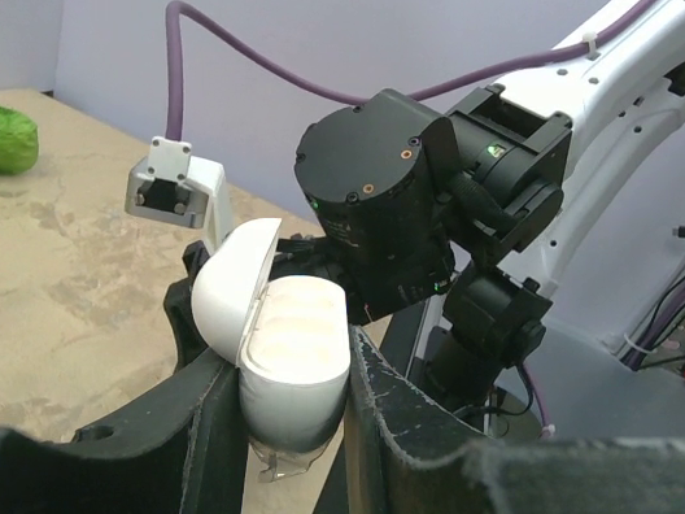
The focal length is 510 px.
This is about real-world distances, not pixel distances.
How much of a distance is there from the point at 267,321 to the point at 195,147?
772 mm

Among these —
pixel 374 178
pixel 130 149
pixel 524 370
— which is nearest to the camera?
pixel 374 178

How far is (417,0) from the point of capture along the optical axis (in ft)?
2.181

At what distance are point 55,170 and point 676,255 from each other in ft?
2.707

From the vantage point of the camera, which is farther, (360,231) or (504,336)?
(504,336)

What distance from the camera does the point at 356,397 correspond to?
0.307 feet

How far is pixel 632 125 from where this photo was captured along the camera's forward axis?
40.3 centimetres

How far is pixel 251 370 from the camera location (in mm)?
102

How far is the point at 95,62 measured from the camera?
0.831 m

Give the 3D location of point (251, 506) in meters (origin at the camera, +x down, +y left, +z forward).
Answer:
(0.171, 0.063, 0.344)

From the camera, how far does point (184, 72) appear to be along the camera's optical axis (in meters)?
0.787

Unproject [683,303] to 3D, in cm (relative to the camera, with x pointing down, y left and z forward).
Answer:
(6.2, -45.8, 68.9)

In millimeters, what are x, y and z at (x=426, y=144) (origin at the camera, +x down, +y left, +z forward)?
(-48, -36, 219)

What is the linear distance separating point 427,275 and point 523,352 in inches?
8.84

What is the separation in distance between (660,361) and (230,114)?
0.734 m

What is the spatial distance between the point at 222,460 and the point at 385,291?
7.36 inches

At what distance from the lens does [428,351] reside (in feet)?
1.922

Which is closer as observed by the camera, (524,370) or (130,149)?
(524,370)

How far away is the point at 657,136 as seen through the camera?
407mm

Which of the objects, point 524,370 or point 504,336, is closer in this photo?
point 504,336

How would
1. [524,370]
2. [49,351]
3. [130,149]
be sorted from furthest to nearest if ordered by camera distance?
1. [130,149]
2. [524,370]
3. [49,351]

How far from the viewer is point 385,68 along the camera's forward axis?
704mm

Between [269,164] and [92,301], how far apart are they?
1.344ft
